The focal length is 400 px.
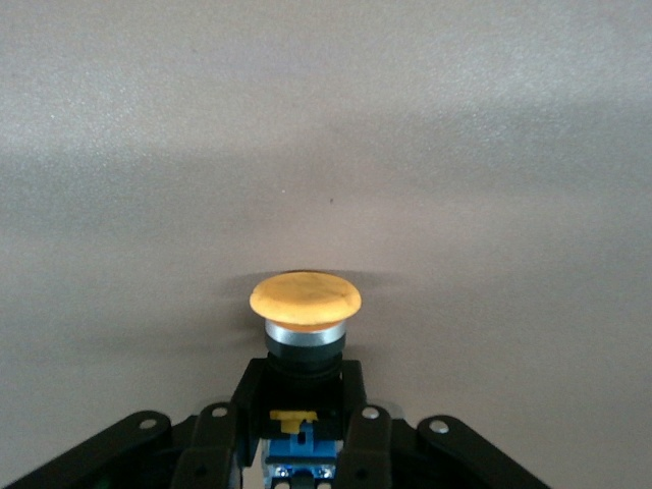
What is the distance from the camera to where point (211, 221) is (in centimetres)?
15.1

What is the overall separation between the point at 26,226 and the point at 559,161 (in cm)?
20.5

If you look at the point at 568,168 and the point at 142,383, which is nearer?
the point at 568,168

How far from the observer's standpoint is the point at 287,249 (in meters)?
0.154

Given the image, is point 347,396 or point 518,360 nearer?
point 347,396

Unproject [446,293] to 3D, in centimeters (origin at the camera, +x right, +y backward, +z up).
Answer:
(4.8, -16.1, -1.8)

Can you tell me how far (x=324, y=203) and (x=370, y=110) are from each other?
0.037m

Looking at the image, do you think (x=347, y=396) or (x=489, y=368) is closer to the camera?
(x=347, y=396)

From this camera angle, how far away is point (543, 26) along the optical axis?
13.5cm

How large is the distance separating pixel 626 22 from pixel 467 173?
0.071m

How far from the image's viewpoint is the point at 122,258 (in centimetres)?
15.5

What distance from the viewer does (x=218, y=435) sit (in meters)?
0.105

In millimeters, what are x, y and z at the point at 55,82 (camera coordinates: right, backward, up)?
(-96, -137, 58)

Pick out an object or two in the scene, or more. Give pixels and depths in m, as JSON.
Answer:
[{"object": "button", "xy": [305, 307], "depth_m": 0.125}]

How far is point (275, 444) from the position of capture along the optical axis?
0.445 feet

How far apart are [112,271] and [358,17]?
13.2cm

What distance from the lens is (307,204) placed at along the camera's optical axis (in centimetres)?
15.0

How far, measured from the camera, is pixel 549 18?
134 millimetres
